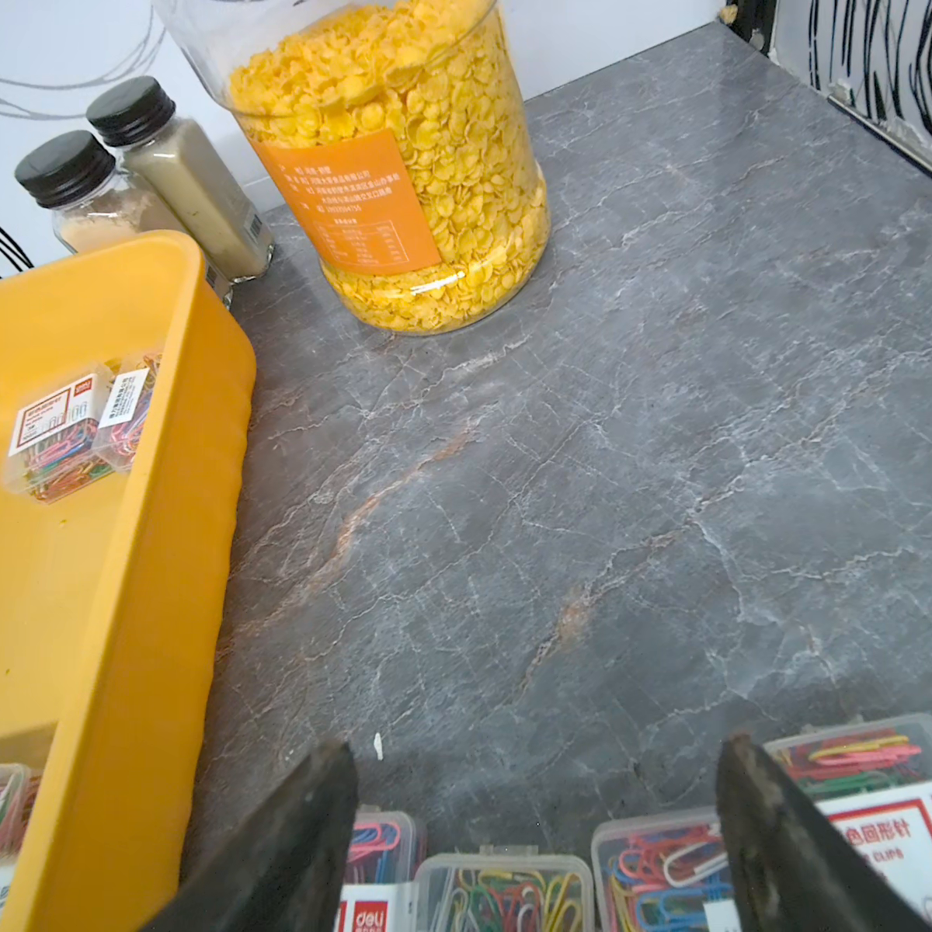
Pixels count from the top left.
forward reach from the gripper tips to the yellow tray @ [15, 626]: 12.8 centimetres.
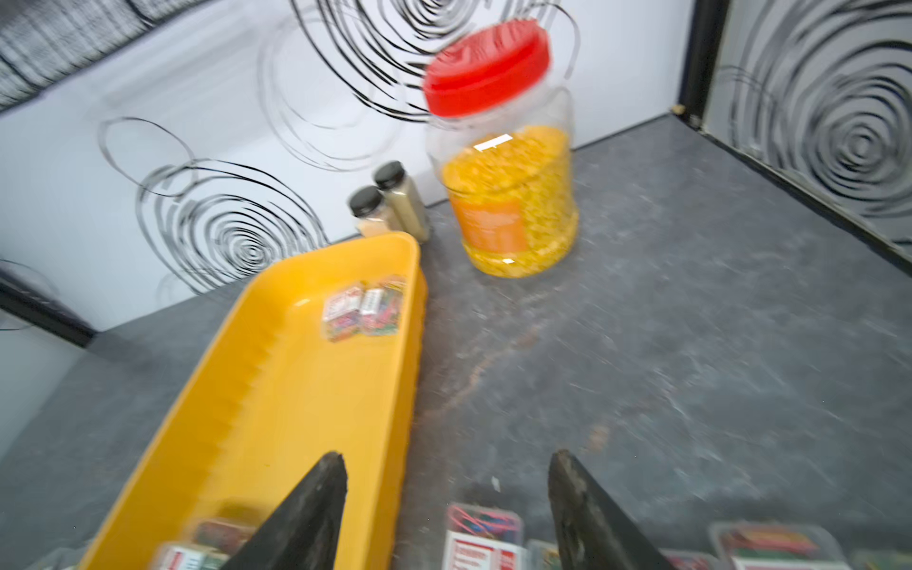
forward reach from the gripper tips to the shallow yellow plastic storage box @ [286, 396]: 21.1 centimetres.
